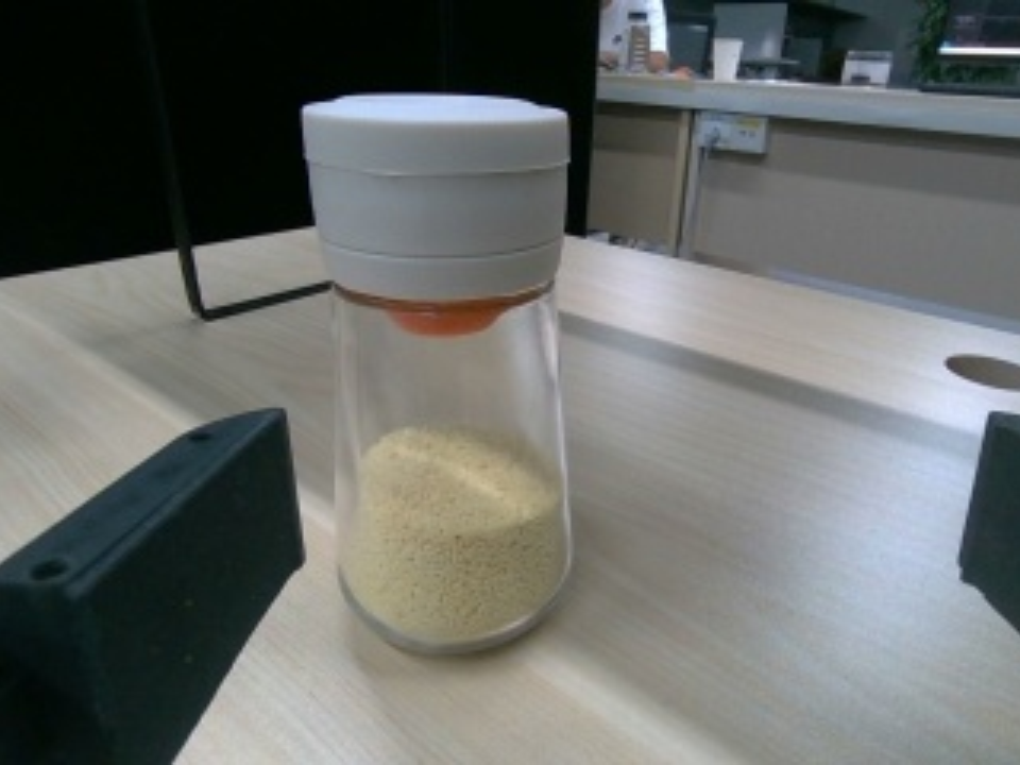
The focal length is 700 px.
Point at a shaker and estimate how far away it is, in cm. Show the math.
Pixel: (441, 368)
Opposite edges: (336, 375), (559, 372)
Span in the image = √((559 - 336)² + (375 - 372)²) = 223 px
True span ≈ 5.0 cm
Depth = focal length · true span / span in the image = 700 · 5.0 / 223 = 15.7 cm
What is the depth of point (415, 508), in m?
0.16
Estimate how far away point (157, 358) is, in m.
0.35
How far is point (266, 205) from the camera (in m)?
1.25
